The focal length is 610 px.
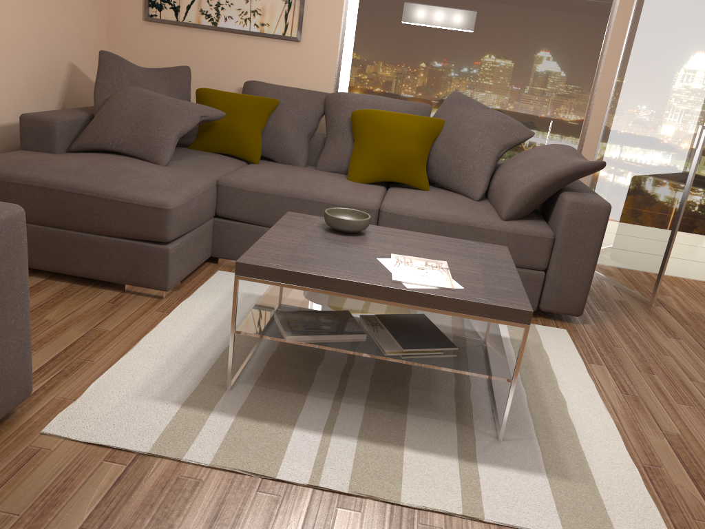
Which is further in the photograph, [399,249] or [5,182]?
[5,182]

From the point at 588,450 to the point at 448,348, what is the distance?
2.21ft

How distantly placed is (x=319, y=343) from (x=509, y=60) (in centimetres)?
320

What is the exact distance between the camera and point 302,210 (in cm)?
364

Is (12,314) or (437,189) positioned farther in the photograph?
(437,189)

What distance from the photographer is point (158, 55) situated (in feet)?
16.2

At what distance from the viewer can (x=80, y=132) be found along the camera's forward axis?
155 inches

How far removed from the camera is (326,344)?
238cm

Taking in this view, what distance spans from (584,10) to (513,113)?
867mm

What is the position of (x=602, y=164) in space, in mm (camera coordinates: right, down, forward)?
(1413, -562, 3448)

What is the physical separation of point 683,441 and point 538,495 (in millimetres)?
890

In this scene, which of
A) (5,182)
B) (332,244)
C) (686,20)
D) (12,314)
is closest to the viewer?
(12,314)

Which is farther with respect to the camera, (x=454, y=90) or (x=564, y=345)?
(x=454, y=90)

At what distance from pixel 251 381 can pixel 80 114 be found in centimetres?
246

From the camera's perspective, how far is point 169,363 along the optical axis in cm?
261

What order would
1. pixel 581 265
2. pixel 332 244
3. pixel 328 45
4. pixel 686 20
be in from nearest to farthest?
pixel 332 244
pixel 581 265
pixel 686 20
pixel 328 45

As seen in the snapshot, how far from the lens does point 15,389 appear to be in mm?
2054

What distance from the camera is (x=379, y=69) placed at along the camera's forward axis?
4775 mm

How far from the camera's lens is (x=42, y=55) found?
4.17 m

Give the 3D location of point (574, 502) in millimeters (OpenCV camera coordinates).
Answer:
(756, 810, 2078)

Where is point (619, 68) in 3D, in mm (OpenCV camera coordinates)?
(1976, -1447, 4511)

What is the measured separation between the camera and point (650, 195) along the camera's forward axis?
4.22m

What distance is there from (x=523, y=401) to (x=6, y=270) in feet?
6.82
